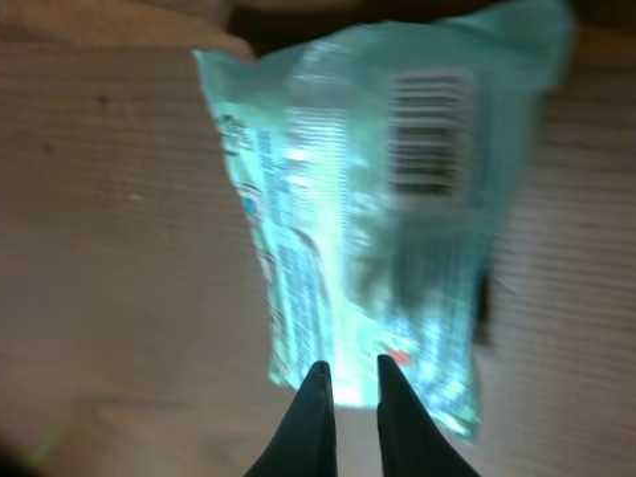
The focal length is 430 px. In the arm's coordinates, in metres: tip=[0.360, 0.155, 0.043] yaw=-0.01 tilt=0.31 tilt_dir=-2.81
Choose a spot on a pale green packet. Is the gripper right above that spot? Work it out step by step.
Pale green packet: pixel (376, 121)
Spot straight below the gripper: (390, 263)
Gap right in the image ≈ -0.002 m
Gap up in the image ≈ 0.052 m
Image right, in the arm's axes = (cos(yaw), sin(yaw)) = (cos(-0.01), sin(-0.01)) = (1.000, -0.010)
Image up, in the arm's axes = (-sin(yaw), cos(yaw)) = (0.010, 1.000)
Move = gap right × image right + gap up × image up = -0.002 × (1.000, -0.010) + 0.052 × (0.010, 1.000) = (-0.001, 0.052) m
Goal = tip + move = (0.360, 0.155) + (-0.001, 0.052) = (0.359, 0.207) m
Length of the move = √((-0.001)² + 0.052²) = 0.052 m
Lined up (within 0.02 m)? 0.052 ≥ 0.02, so no
